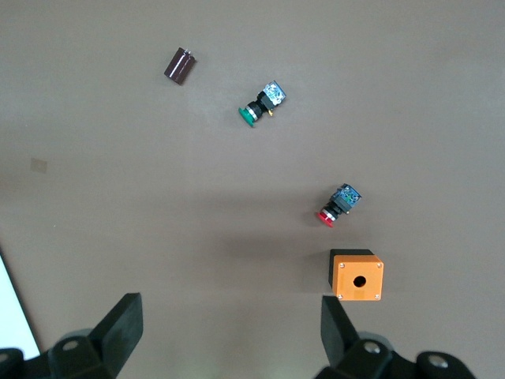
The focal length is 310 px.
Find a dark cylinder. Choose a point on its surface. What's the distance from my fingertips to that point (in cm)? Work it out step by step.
Where the fingertips would meet: at (234, 301), depth: about 16.4 cm
Dark cylinder: at (183, 61), depth: about 50.1 cm
Forward = object depth - fingertip depth = 50.1 - 16.4 = 33.7 cm
Right of the fingertips: about -10.6 cm
Down from the fingertips: about -27.3 cm
Total distance = sqrt(forward^2 + right^2 + down^2) = sqrt(33.7^2 + (-10.6)^2 + (-27.3)^2) = 44.6 cm
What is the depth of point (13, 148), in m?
0.553
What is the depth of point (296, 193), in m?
0.559
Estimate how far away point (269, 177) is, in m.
0.555
